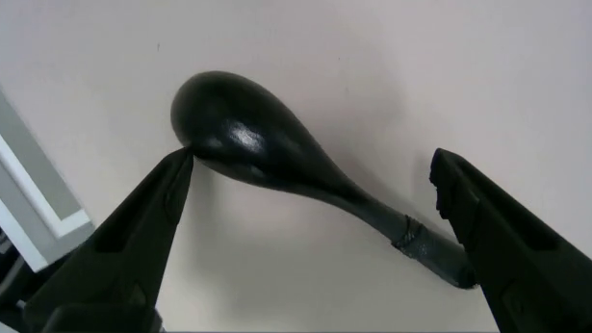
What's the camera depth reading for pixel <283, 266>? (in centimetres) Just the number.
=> 14
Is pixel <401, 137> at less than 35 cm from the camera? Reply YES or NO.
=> YES.
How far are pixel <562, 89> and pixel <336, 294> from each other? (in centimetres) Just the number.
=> 16
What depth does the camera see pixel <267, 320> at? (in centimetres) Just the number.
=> 14
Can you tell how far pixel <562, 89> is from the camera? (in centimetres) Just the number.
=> 17
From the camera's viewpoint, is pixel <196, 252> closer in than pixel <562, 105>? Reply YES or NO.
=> YES.
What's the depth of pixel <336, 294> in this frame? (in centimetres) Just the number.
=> 15
